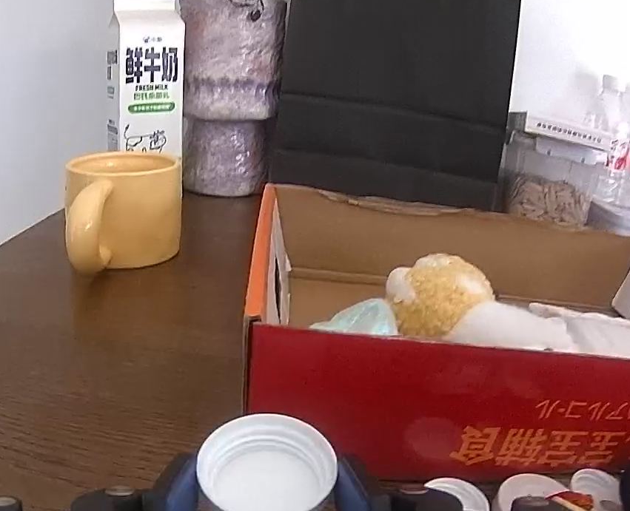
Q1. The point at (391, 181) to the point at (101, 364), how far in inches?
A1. 16.4

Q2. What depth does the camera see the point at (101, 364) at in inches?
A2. 11.1

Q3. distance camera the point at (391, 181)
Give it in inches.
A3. 24.3

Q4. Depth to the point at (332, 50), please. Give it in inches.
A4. 23.0

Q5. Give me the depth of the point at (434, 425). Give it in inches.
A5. 8.2

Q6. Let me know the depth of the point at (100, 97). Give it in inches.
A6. 28.6

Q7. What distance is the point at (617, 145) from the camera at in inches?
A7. 25.0

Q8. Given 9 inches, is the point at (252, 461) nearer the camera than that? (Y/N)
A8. Y

